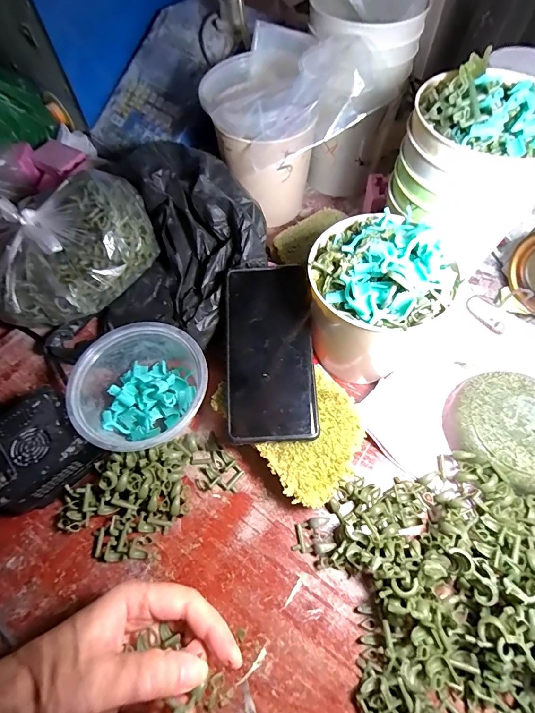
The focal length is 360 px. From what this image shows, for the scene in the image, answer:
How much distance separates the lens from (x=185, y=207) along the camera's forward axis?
372 mm

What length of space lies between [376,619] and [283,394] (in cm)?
18.2

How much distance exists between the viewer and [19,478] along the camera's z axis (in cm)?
28.3

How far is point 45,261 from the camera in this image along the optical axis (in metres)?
0.356

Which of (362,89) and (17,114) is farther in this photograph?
(17,114)

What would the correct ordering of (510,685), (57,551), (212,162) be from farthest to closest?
1. (212,162)
2. (57,551)
3. (510,685)

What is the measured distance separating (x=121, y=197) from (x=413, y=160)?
27.3 centimetres

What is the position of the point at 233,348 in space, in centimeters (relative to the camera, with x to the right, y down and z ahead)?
(-3.0, -0.7, 31.9)

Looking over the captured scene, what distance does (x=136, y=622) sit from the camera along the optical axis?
23.3 centimetres

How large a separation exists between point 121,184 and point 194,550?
36.3 centimetres

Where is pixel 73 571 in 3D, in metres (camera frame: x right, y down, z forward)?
(-0.157, 0.175, 0.294)

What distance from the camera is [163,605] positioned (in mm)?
234

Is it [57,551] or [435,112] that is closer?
[435,112]

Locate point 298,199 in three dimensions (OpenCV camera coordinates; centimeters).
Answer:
(3.9, -19.8, 45.5)

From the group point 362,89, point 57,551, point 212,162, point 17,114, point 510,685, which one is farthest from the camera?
point 17,114

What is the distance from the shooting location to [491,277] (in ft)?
1.402

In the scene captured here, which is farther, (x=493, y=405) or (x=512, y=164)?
(x=493, y=405)

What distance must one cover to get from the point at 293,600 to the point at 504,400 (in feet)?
0.799

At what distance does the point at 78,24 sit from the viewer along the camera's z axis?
51.1 centimetres

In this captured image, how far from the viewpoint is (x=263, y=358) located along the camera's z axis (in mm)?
316

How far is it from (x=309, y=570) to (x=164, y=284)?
304 mm

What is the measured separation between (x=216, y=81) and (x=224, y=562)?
47.8cm

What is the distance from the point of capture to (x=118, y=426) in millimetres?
321
